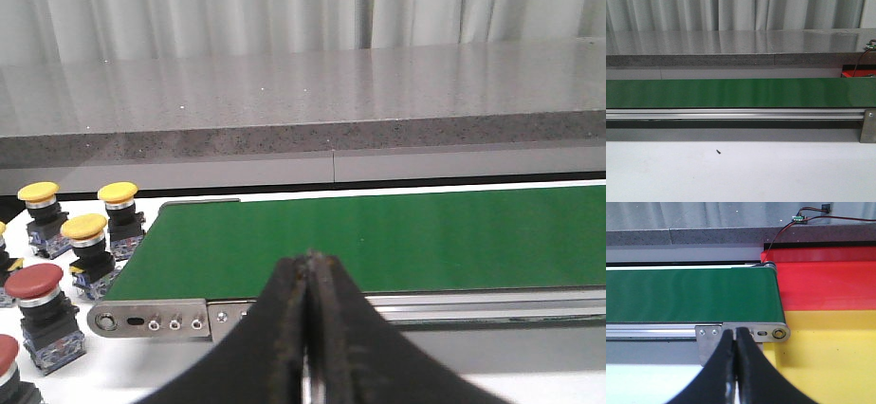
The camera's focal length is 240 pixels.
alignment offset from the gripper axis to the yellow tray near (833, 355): Right by 0.129 m, down by 0.136 m
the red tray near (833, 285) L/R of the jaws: Right
